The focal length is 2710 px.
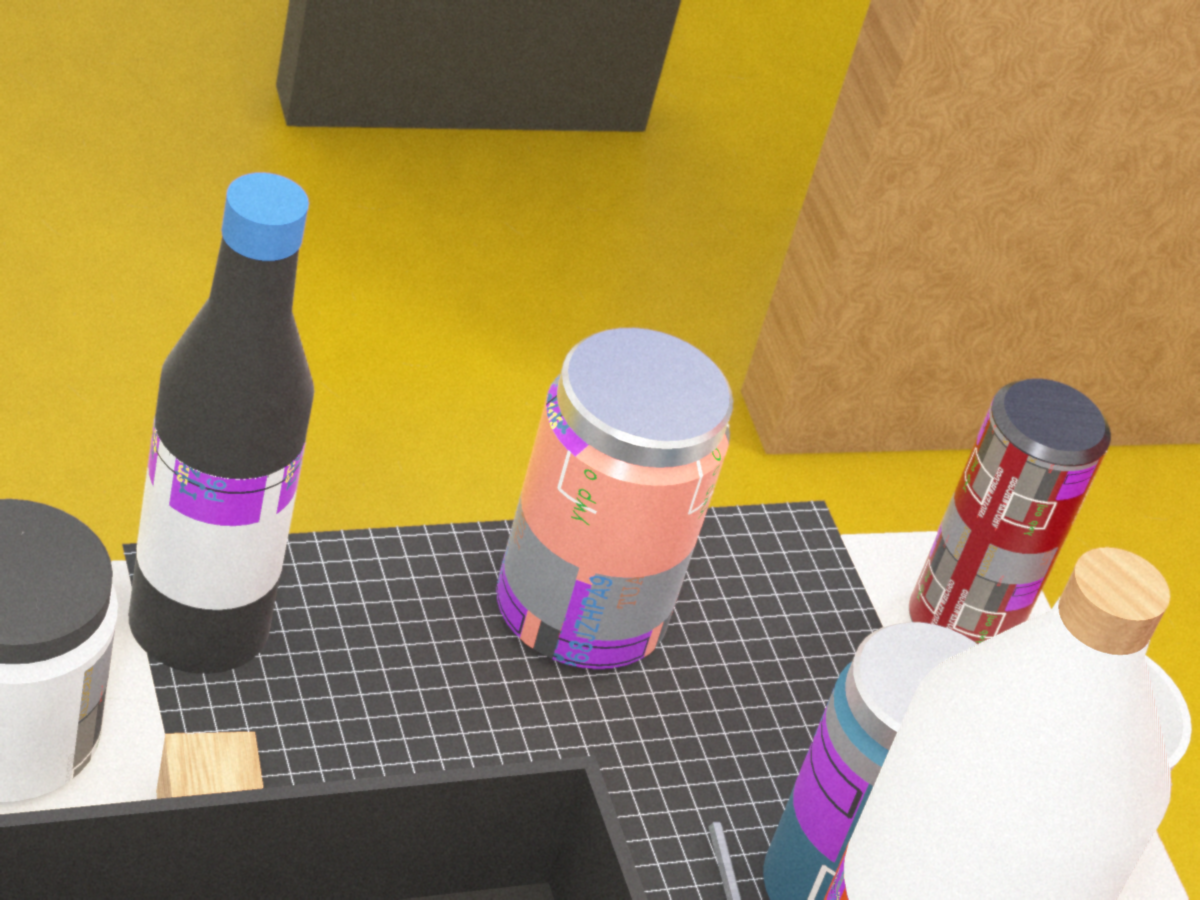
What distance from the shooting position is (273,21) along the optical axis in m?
2.953

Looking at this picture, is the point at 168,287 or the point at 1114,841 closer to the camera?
the point at 1114,841

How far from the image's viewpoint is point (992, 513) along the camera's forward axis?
3.832 feet

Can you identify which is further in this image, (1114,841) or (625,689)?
(625,689)

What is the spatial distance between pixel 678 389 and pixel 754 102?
1963mm

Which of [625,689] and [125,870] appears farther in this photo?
[625,689]

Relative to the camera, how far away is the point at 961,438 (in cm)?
266.0

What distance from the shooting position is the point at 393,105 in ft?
9.295

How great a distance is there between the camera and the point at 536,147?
288.8 centimetres

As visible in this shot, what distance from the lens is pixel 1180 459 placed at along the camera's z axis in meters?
2.738

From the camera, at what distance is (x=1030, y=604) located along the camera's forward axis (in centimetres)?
120.9

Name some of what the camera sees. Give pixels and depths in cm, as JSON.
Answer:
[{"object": "can", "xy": [1011, 509], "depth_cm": 116.1}, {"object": "bottle", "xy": [227, 446], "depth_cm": 104.0}]

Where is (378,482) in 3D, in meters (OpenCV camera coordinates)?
(-0.202, 0.030, 2.472)

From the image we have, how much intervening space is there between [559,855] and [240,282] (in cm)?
26.0

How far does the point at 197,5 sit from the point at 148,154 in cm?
27.4

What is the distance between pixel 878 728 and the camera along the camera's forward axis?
101.1 centimetres

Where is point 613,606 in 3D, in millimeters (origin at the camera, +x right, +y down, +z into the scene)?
(6, 66, 1143)

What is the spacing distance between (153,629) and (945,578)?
13.73 inches
